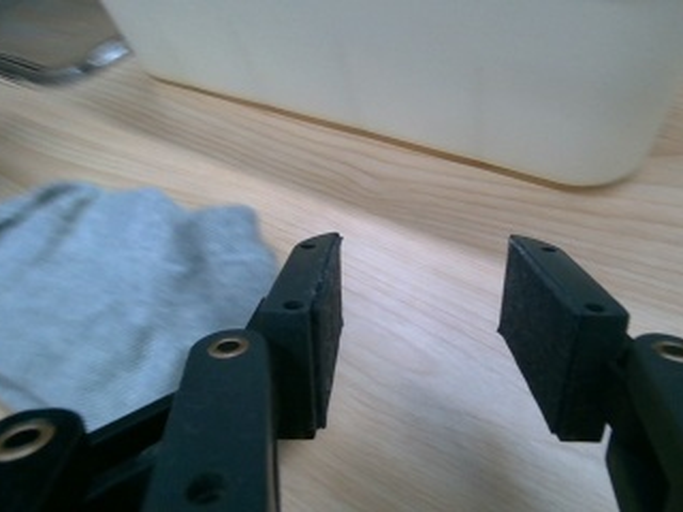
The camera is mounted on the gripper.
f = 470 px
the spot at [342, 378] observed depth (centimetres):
13.8
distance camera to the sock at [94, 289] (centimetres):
16.9
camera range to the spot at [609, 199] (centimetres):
15.9
